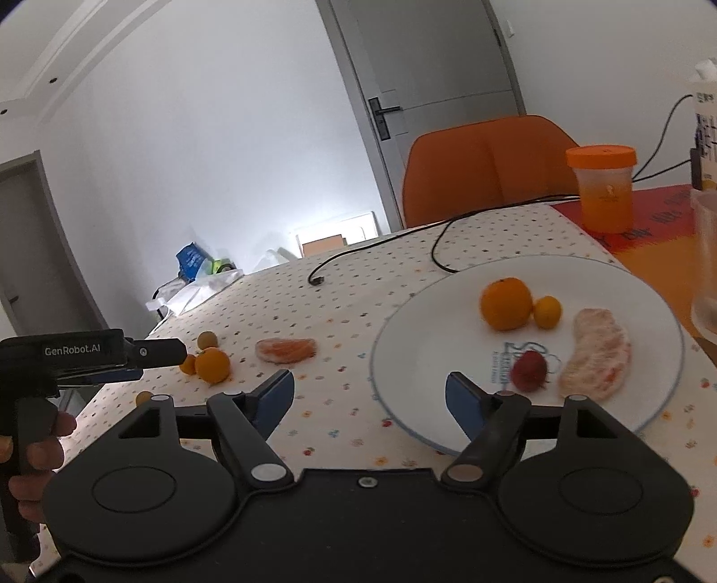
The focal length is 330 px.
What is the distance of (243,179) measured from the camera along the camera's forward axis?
1772mm

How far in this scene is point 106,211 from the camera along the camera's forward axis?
1.892 m

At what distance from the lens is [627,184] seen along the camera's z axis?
0.314 m

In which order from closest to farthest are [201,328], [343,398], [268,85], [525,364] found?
1. [525,364]
2. [343,398]
3. [201,328]
4. [268,85]

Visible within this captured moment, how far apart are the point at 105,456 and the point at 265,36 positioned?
2.041 metres

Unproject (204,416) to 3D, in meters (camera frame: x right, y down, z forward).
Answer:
(-0.046, 0.033, 0.081)

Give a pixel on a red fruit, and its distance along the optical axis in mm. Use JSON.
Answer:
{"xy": [529, 371], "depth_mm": 181}

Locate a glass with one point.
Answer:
(705, 265)

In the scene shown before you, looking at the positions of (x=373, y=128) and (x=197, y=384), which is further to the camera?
(x=373, y=128)

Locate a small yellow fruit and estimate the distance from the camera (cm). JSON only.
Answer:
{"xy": [547, 312], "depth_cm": 22.5}

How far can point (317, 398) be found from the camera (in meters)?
0.260

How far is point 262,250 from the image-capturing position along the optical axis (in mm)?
1967

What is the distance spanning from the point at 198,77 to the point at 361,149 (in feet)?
3.666

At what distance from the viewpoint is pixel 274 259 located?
1785 millimetres

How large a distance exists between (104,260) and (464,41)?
293.8 cm

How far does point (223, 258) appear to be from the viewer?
79.30 inches

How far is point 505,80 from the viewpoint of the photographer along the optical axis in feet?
4.560

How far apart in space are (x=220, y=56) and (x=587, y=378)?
214.6 cm

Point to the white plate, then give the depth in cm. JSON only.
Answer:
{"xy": [416, 340], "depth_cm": 24.7}

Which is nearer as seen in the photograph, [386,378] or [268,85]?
[386,378]

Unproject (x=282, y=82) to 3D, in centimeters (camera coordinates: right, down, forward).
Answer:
(-46.5, -115.7, 150.1)
